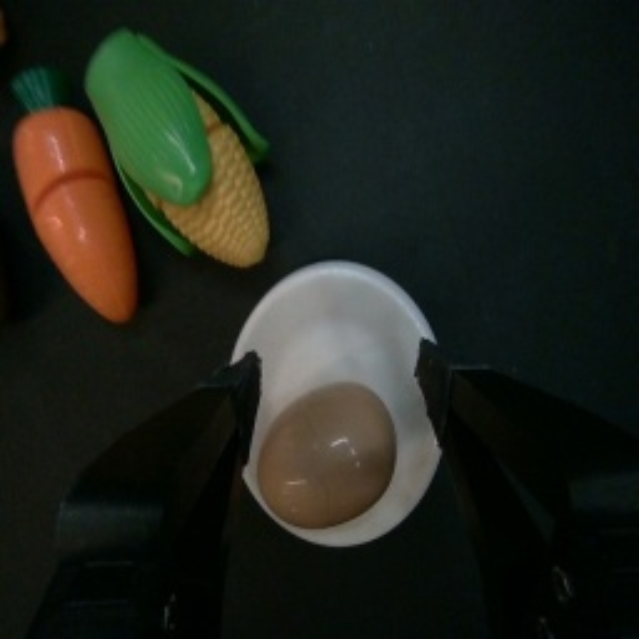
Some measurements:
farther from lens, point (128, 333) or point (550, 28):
point (128, 333)
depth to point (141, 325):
18.7 cm
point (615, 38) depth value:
15.5 cm
